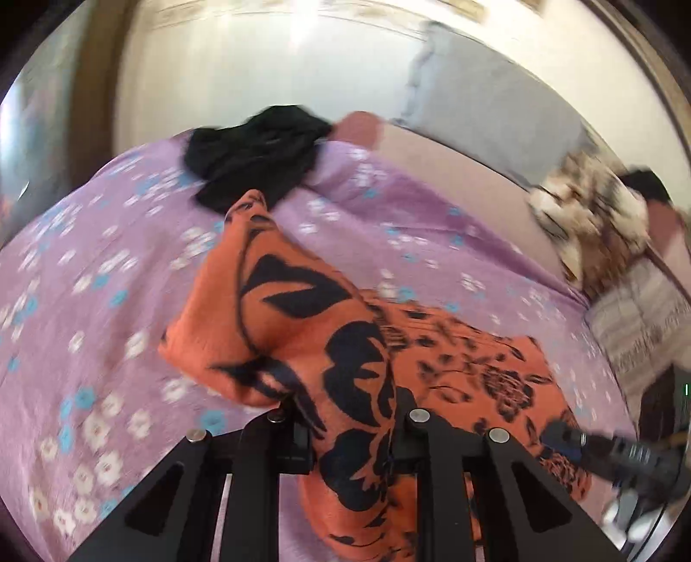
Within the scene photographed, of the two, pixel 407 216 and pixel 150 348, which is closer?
pixel 150 348

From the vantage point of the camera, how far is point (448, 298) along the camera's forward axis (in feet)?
1.220

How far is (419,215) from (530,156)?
0.420 m

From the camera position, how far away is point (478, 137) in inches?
19.67

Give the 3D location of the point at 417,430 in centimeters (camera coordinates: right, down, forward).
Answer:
(2.2, 4.0, 7.0)

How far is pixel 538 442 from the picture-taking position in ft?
0.622

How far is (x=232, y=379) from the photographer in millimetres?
67

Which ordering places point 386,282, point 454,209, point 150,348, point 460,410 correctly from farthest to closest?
point 454,209
point 386,282
point 460,410
point 150,348

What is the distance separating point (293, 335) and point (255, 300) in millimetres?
14

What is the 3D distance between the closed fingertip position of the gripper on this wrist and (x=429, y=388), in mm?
121

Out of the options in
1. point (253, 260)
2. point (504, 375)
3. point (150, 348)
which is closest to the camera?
point (253, 260)

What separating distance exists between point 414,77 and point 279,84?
115.1cm

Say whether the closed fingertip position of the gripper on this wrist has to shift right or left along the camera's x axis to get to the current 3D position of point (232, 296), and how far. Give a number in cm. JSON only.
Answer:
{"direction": "left", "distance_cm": 3.0}

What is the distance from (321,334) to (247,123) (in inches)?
23.39

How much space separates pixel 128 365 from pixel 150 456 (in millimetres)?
77

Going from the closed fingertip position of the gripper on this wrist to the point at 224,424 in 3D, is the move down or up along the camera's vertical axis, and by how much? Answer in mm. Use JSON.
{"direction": "down", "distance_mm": 55}

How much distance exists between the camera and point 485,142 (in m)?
0.503

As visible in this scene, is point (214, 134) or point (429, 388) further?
point (214, 134)

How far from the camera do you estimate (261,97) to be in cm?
119.6

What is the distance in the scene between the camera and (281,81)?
3.779 ft

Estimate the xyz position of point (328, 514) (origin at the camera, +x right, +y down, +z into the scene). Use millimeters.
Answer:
(-5, 68, 62)

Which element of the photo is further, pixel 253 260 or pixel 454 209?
pixel 454 209

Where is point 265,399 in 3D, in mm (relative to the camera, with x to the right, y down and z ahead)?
(-24, 30, 72)

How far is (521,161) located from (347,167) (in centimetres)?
48.1

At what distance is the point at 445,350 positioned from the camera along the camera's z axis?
26.3 centimetres

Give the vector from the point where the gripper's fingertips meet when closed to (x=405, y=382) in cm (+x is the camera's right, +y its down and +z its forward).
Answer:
(5.2, 3.8, 8.3)

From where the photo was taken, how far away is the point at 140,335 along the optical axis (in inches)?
6.94
